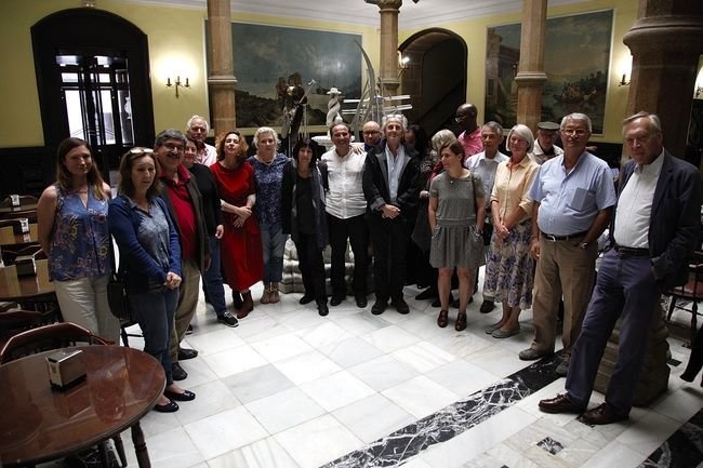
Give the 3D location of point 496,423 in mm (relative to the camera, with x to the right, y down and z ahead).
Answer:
(863, 1123, 3076)

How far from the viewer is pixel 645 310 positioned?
284cm

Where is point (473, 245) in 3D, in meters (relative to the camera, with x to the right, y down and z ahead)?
(0.98, 0.10, 4.19)

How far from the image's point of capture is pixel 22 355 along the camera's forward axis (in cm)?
242

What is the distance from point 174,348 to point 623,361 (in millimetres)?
2802

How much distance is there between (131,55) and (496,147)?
27.9 ft

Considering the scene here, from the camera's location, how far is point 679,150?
121 inches

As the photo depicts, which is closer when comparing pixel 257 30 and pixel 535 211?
pixel 535 211

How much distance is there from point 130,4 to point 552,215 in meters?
9.64

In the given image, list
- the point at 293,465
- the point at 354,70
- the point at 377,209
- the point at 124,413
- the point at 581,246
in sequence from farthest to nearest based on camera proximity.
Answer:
the point at 354,70 > the point at 377,209 > the point at 581,246 > the point at 293,465 > the point at 124,413

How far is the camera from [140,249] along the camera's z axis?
2822 millimetres

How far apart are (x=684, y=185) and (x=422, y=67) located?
1303 centimetres

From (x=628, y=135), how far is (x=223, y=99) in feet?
21.4

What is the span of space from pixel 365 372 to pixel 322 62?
34.1 feet

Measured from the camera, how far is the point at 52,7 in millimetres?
9219

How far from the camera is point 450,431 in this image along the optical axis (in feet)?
9.83

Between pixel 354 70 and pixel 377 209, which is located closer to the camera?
pixel 377 209

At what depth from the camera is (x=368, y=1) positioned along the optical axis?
10.6 meters

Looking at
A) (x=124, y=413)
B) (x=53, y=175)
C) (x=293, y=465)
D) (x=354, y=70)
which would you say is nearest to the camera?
(x=124, y=413)

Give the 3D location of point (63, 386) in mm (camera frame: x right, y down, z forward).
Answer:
(-1123, 594, 2020)

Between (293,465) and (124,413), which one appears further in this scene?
(293,465)

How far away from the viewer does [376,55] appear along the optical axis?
14.1 meters

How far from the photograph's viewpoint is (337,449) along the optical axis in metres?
2.87
